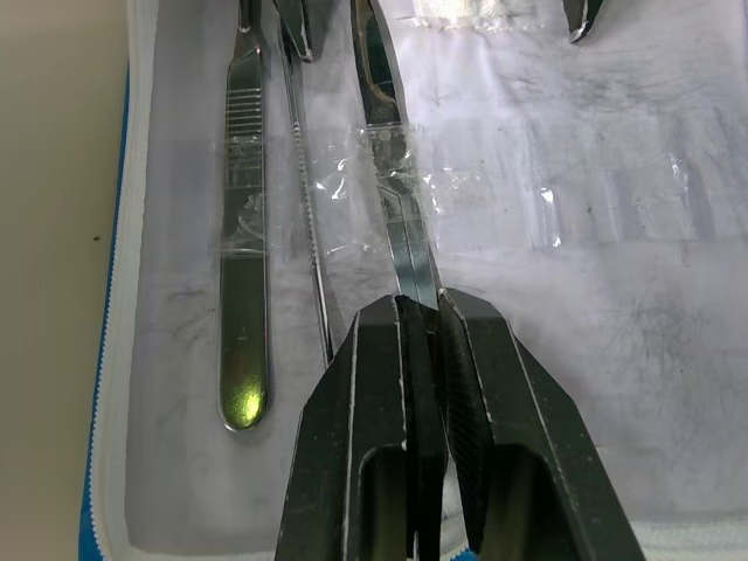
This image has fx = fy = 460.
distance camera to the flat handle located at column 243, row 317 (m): 0.101
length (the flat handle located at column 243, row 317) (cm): 9.7
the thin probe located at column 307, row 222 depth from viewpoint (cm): 10.6
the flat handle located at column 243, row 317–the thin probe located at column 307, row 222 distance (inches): 1.0
